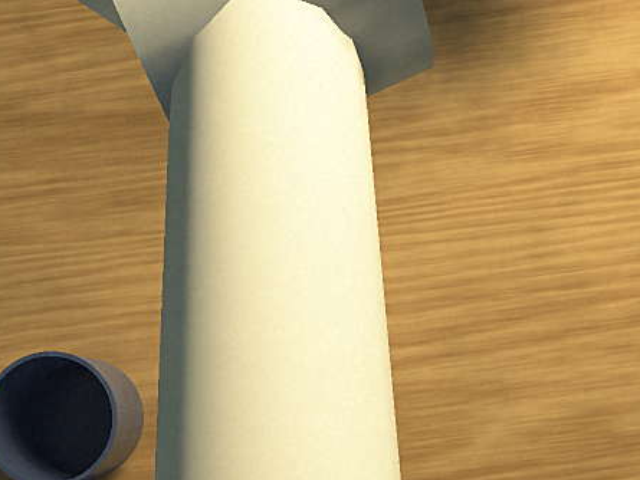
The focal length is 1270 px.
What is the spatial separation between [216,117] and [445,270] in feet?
1.79

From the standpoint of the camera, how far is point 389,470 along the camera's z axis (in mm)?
325

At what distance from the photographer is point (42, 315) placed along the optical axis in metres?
0.92

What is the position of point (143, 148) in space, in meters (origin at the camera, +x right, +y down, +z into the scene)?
(-0.129, -0.067, 0.931)

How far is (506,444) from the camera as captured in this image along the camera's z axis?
897 mm

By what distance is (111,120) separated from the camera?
0.93 metres

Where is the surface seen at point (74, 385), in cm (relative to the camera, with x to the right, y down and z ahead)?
(-17.6, 10.4, 90.5)

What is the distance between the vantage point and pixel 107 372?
83.1 centimetres

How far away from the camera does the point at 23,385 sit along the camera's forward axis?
0.87 meters

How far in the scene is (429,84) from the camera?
3.061ft

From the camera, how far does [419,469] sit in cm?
89.6

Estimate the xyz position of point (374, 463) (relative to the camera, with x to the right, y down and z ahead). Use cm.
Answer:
(1.4, 5.7, 32.1)

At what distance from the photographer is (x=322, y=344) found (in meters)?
0.33
